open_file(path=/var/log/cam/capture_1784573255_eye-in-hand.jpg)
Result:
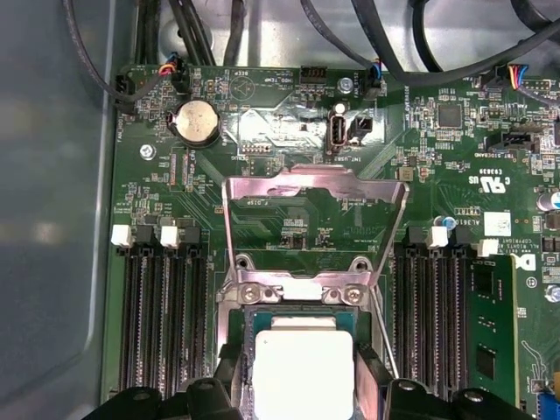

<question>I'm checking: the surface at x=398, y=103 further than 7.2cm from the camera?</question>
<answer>yes</answer>
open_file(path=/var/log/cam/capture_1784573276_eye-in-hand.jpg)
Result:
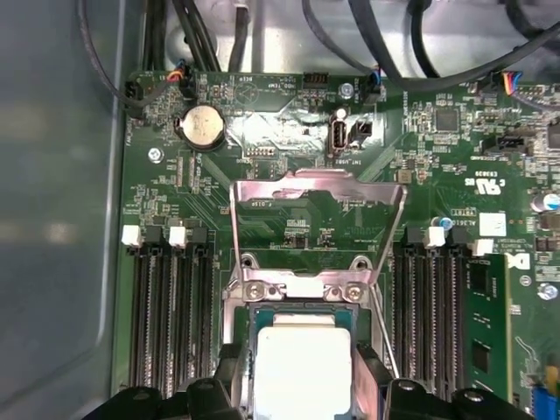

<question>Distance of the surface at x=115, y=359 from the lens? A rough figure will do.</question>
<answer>16cm</answer>
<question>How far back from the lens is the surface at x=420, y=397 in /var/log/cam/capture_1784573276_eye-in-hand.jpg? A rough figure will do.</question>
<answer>10cm</answer>
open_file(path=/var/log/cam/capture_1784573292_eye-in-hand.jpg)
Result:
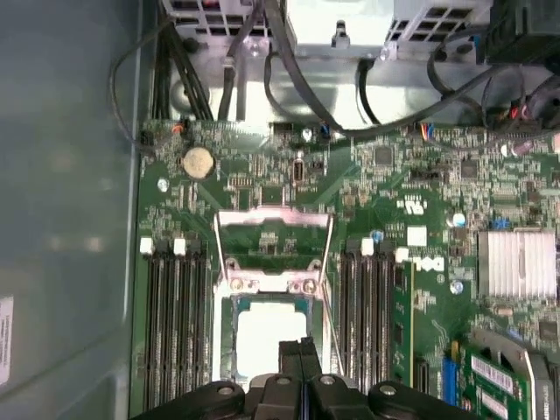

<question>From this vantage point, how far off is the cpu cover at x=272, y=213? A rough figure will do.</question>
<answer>23cm</answer>
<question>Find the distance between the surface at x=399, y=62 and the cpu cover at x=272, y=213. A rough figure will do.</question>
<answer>15cm</answer>
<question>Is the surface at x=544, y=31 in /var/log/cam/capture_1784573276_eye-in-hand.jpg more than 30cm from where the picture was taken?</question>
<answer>no</answer>
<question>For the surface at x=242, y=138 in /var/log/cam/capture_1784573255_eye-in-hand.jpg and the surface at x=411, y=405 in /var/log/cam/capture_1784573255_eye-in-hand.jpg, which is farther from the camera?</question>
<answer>the surface at x=242, y=138 in /var/log/cam/capture_1784573255_eye-in-hand.jpg</answer>
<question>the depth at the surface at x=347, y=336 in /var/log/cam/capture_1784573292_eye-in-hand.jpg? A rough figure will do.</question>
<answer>22cm</answer>
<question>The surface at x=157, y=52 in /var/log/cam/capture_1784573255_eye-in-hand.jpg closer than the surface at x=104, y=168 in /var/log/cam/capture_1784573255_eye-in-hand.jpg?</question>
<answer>no</answer>
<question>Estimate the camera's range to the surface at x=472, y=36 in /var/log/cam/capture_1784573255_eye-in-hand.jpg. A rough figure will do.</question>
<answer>19cm</answer>
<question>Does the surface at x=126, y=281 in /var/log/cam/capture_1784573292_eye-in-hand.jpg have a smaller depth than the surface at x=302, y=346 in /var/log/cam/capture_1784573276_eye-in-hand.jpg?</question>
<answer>no</answer>
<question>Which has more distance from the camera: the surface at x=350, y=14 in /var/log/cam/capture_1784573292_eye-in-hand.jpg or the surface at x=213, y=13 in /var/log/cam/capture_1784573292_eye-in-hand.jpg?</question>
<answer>the surface at x=213, y=13 in /var/log/cam/capture_1784573292_eye-in-hand.jpg</answer>
